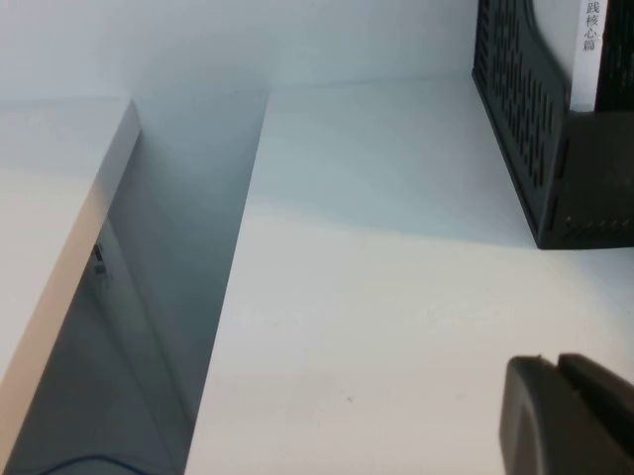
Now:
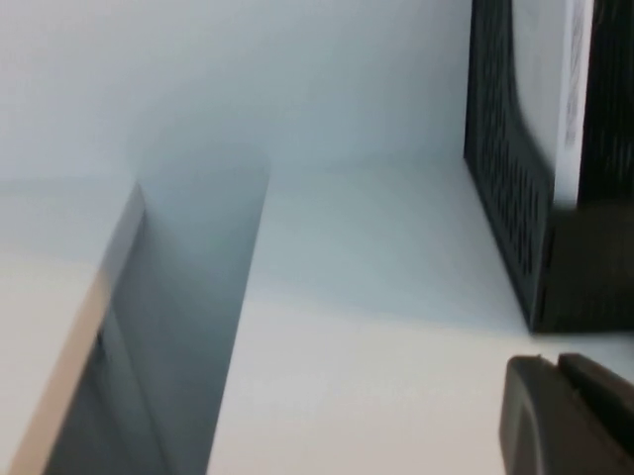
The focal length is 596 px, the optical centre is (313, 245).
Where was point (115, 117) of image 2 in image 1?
[108, 28]
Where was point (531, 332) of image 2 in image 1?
[539, 246]
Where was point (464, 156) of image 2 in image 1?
[472, 75]
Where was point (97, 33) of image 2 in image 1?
out of view
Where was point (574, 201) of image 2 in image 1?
[591, 109]
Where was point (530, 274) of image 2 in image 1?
[540, 188]
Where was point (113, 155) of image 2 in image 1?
[107, 70]
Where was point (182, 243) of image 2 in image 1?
[181, 164]
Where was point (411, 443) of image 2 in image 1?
[418, 352]
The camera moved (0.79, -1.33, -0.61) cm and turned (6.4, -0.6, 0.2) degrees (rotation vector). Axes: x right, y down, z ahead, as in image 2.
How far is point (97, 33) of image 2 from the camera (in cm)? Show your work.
Same point in image 1: out of view, so can't triangulate
Depth by eye ≈ 56.5 cm
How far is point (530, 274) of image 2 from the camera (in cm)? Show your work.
Same point in image 1: (540, 188)
Lens distortion: small
With the camera's turn undone = (540, 188) rotated by (-6.4, 0.6, -0.2) degrees = (546, 254)
Shift in y = 254 − 274 = -20 px
Pixels from centre = 254 − 245 = 9 px
Depth = (focal length × move down − pixels from centre × move ahead) / shift = (596 × (-1.33) − 9 × (-0.61)) / (-20) = (-792.68 − (-5.49)) / (-20) = -787.19 / (-20) = 39.4 cm
